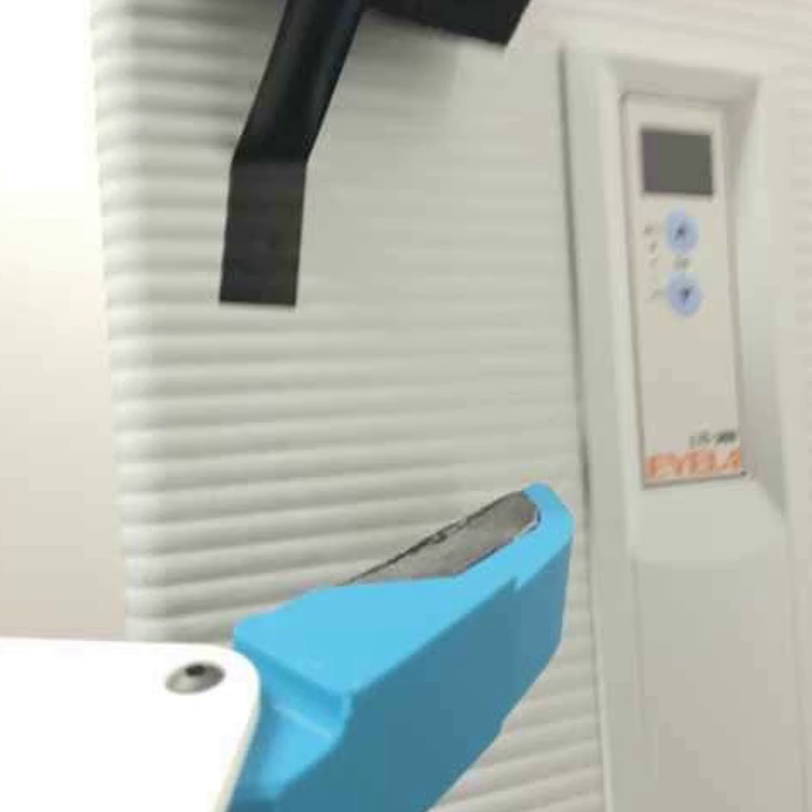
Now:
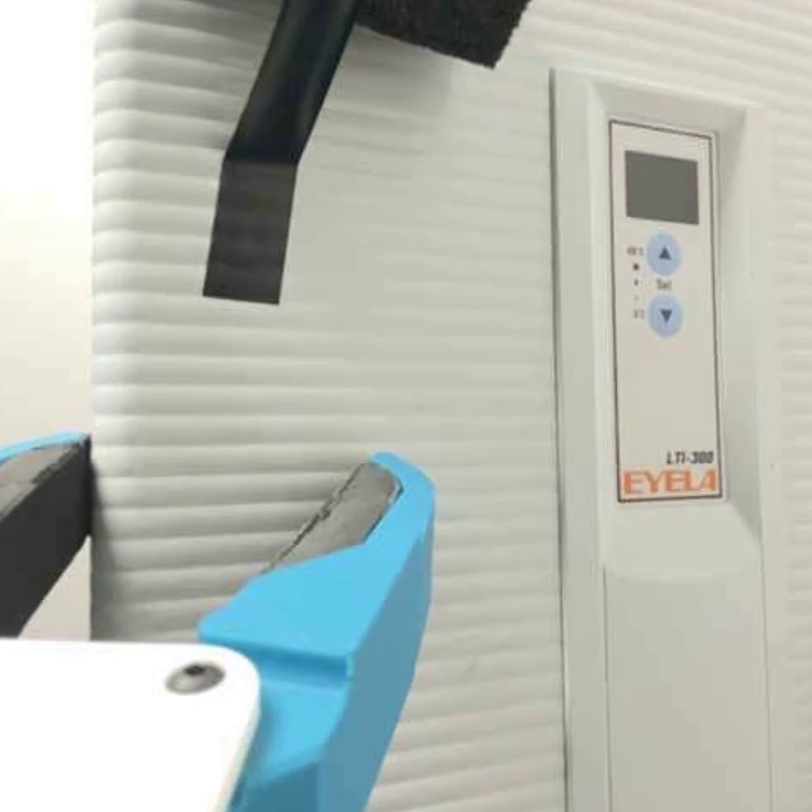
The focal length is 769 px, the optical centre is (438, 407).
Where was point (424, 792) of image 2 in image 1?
out of view
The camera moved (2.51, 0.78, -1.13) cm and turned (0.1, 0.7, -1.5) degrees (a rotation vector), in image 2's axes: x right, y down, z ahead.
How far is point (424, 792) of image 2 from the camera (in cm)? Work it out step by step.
Match in image 1: out of view, so can't triangulate
Estimated depth ~ 13.2 cm
